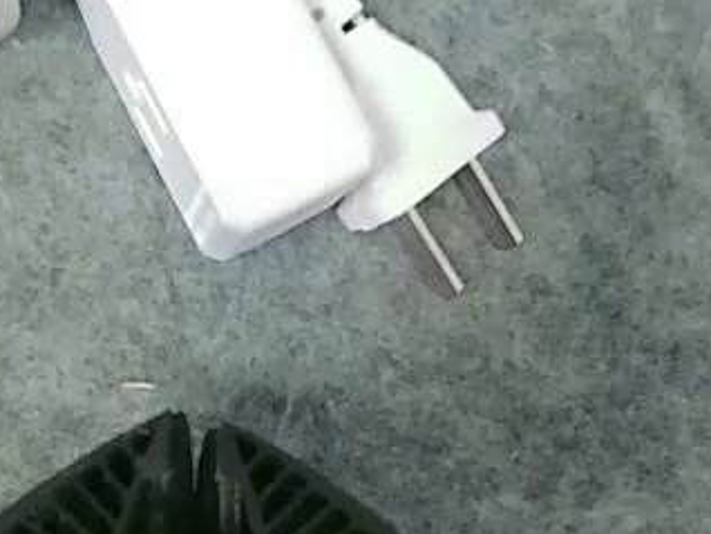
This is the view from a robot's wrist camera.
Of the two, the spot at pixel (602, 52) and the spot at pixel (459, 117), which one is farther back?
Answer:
spot at pixel (602, 52)
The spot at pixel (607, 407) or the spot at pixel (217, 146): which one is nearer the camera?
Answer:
spot at pixel (217, 146)
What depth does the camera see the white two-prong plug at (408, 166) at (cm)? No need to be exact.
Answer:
13
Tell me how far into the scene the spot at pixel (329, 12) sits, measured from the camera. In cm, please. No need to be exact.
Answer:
13
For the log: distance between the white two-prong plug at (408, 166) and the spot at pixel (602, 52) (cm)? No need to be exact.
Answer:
5
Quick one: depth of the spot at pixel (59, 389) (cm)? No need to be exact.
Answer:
13
